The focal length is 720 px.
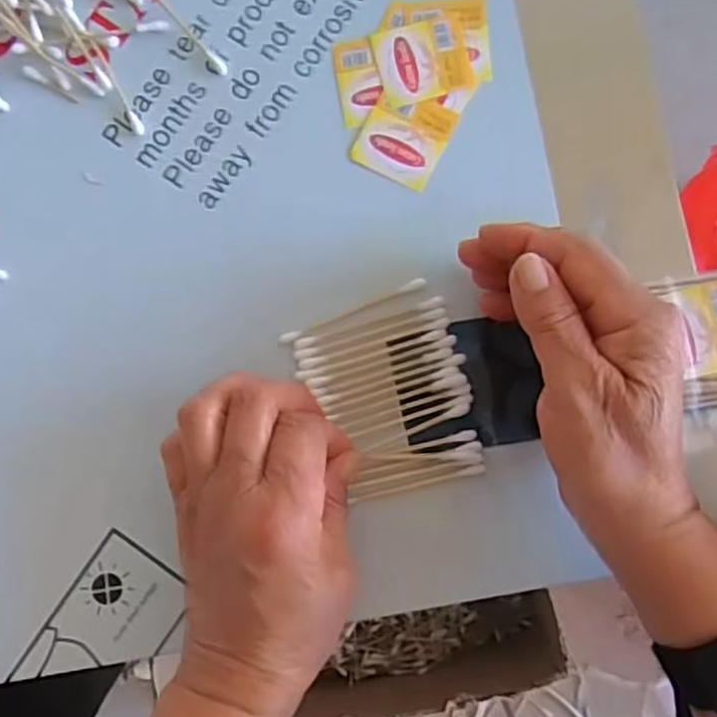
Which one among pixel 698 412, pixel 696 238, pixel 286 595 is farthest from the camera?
pixel 696 238

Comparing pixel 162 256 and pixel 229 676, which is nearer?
pixel 229 676

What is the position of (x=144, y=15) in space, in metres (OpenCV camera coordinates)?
(-0.106, -0.169, 0.353)

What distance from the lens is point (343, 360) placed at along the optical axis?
334mm

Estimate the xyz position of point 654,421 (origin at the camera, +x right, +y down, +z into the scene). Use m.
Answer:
(0.103, 0.022, 0.249)

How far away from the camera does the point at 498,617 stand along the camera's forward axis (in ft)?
2.338

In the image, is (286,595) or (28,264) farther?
(28,264)

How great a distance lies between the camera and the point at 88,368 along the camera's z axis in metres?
0.343

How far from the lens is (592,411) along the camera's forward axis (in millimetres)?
252

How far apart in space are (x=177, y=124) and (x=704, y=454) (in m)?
0.293

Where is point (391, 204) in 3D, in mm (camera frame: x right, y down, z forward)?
(16, -74, 343)

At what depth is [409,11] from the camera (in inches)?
13.75

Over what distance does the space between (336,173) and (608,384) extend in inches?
6.57

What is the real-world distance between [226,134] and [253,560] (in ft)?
0.671

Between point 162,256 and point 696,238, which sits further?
point 696,238

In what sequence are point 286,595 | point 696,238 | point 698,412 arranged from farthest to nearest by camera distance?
point 696,238 → point 698,412 → point 286,595

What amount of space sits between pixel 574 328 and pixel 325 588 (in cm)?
13.6

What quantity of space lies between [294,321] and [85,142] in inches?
5.36

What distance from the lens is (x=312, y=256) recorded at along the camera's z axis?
0.343 meters

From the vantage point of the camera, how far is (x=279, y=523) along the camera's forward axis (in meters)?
0.262

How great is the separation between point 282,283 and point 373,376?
0.203ft

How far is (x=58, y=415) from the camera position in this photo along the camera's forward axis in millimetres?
341

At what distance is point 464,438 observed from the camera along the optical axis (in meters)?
0.328
